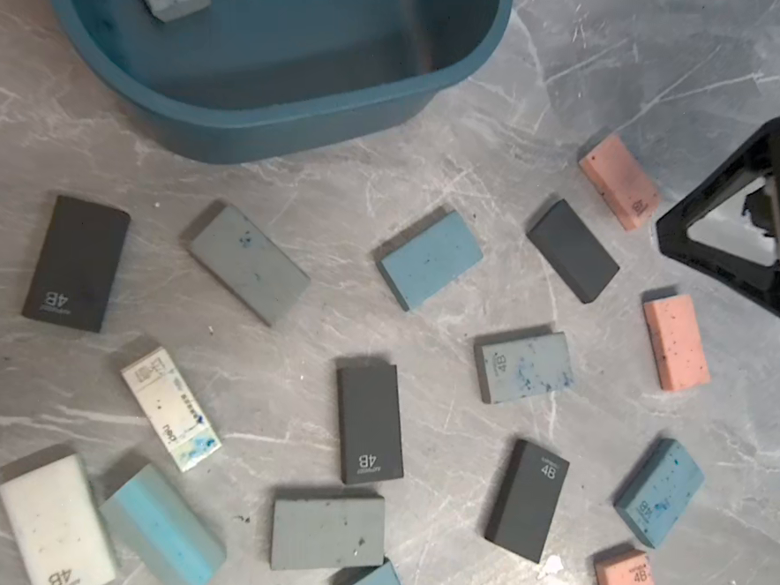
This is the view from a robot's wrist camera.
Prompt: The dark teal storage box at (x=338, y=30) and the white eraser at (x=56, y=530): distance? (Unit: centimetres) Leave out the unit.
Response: 22.3

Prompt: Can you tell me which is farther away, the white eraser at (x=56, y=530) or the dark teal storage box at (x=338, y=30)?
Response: dark teal storage box

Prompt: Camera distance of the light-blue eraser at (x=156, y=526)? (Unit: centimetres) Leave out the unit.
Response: 21.2

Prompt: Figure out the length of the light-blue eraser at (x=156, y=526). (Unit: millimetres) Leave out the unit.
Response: 44

